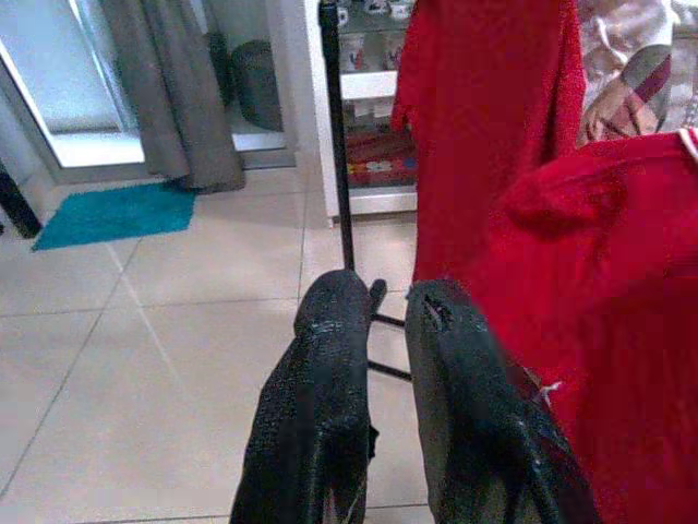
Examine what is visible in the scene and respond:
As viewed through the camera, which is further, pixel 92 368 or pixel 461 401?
pixel 92 368

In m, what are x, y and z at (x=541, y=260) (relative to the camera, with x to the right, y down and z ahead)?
(0.132, -0.002, 0.309)

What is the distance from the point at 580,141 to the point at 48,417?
111.5 cm

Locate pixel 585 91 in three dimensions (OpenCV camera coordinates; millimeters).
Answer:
(237, -175, 449)

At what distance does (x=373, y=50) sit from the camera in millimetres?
1100

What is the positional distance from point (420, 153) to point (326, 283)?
2.421 ft

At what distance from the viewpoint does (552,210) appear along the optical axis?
0.961 ft

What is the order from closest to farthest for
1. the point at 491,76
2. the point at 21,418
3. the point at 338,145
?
the point at 491,76 → the point at 338,145 → the point at 21,418

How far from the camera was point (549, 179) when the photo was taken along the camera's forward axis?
0.963ft

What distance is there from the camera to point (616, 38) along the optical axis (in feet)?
1.390

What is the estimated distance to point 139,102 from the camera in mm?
1291

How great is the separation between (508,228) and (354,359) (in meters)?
0.276

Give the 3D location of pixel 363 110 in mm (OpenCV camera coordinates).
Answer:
(32, -403, 1177)

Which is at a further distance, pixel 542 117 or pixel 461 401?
pixel 542 117

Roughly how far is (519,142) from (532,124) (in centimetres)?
2.8

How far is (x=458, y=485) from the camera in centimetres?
6.4

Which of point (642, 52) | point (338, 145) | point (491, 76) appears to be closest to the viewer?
point (642, 52)

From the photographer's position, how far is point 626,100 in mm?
420

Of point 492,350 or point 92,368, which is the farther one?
point 92,368

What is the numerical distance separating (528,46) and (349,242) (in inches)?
18.53

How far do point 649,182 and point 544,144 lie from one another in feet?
0.781

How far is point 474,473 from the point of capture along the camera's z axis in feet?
0.202

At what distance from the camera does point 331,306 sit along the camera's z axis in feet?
0.260
